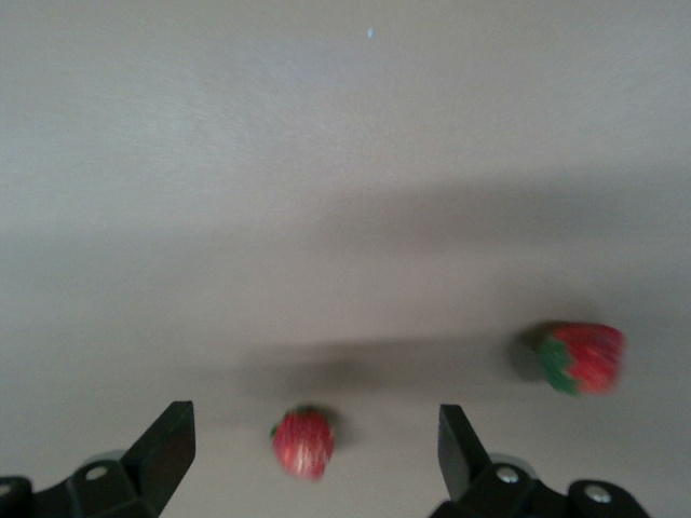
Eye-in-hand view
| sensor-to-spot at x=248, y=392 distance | 23.0 centimeters |
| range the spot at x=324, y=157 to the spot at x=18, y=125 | 15.4 centimeters |
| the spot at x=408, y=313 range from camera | 21.1 centimeters |
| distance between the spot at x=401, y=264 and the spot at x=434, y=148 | 5.7 centimeters |
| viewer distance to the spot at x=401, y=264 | 20.6 centimeters |
